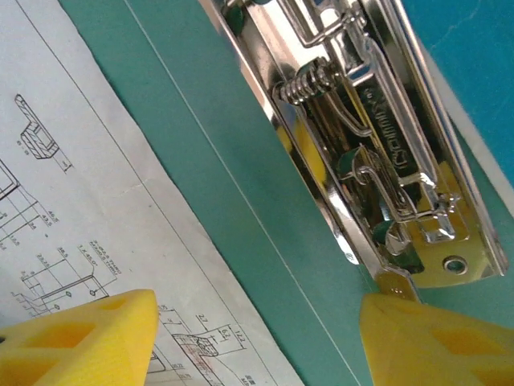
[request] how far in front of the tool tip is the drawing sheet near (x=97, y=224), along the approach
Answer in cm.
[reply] 3.3 cm
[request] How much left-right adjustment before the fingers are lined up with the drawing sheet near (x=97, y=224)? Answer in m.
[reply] left by 0.062 m
